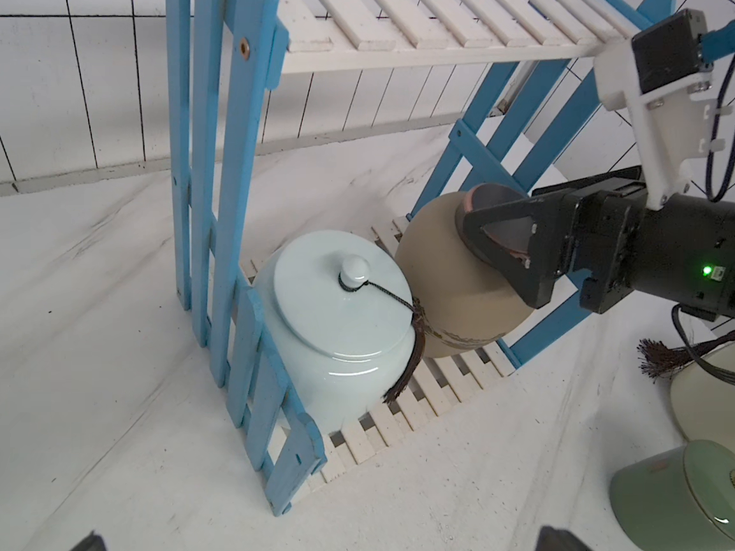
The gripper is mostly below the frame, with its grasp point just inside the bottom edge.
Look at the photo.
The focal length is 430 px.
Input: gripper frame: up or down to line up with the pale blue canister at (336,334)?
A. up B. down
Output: B. down
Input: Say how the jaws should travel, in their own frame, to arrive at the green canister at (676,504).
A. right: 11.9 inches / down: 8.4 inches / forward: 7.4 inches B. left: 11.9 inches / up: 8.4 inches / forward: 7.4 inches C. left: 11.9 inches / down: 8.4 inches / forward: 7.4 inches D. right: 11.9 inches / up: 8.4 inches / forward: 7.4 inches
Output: A. right: 11.9 inches / down: 8.4 inches / forward: 7.4 inches
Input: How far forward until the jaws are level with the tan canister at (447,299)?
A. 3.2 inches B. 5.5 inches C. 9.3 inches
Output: C. 9.3 inches
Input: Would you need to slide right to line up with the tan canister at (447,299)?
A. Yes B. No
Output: A. Yes
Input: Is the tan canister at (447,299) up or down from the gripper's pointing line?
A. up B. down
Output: B. down
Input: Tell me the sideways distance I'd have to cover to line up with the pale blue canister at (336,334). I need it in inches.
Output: right: 0.5 inches
